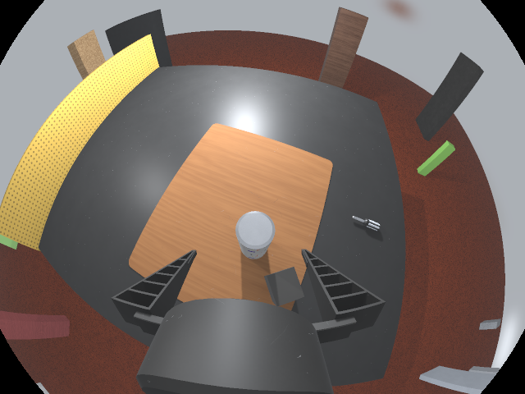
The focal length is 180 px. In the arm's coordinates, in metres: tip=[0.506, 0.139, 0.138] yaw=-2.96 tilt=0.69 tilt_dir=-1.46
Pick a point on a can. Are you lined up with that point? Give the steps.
Can: at (254, 234)
Where the gripper would land if lowered vertically: (249, 265)
Gap right in the picture ≈ 0.008 m
Gap up in the picture ≈ 0.032 m
Picture right, in the arm's axes = (cos(yaw), sin(yaw)) = (cos(-2.96), sin(-2.96)) = (-0.984, -0.181)
Picture up, in the arm's axes = (-sin(yaw), cos(yaw)) = (0.181, -0.984)
Move = gap right × picture right + gap up × picture up = 0.008 × (-0.984, -0.181) + 0.032 × (0.181, -0.984) = (-0.002, -0.033) m
Goal = tip + move = (0.506, 0.139) + (-0.002, -0.033) = (0.504, 0.106) m
Distance to move = √((-0.002)² + (-0.033)²) = 0.033 m
Lined up (within 0.02 m)? 0.033 ≥ 0.02, so no
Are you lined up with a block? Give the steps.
Block: at (284, 286)
Where the gripper would land if lowered vertically: (249, 265)
Gap right in the picture ≈ 0.056 m
Gap up in the picture ≈ -0.040 m
Picture right, in the arm's axes = (cos(yaw), sin(yaw)) = (cos(-2.96), sin(-2.96)) = (-0.984, -0.181)
Picture up, in the arm's axes = (-sin(yaw), cos(yaw)) = (0.181, -0.984)
Move = gap right × picture right + gap up × picture up = 0.056 × (-0.984, -0.181) + (-0.040) × (0.181, -0.984) = (-0.062, 0.029) m
Goal = tip + move = (0.506, 0.139) + (-0.062, 0.029) = (0.444, 0.168) m
Distance to move = √((-0.062)² + 0.029²) = 0.068 m
Lined up (within 0.02 m)? 0.068 ≥ 0.02, so no
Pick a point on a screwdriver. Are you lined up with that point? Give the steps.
Screwdriver: at (369, 223)
Where the gripper would land if lowered vertically: (249, 265)
Gap right in the picture ≈ 0.278 m
Gap up in the picture ≈ 0.075 m
Picture right, in the arm's axes = (cos(yaw), sin(yaw)) = (cos(-2.96), sin(-2.96)) = (-0.984, -0.181)
Picture up, in the arm's axes = (-sin(yaw), cos(yaw)) = (0.181, -0.984)
Move = gap right × picture right + gap up × picture up = 0.278 × (-0.984, -0.181) + 0.075 × (0.181, -0.984) = (-0.260, -0.124) m
Goal = tip + move = (0.506, 0.139) + (-0.260, -0.124) = (0.246, 0.015) m
Distance to move = √((-0.260)² + (-0.124)²) = 0.288 m
Lined up (within 0.02 m)? 0.288 ≥ 0.02, so no
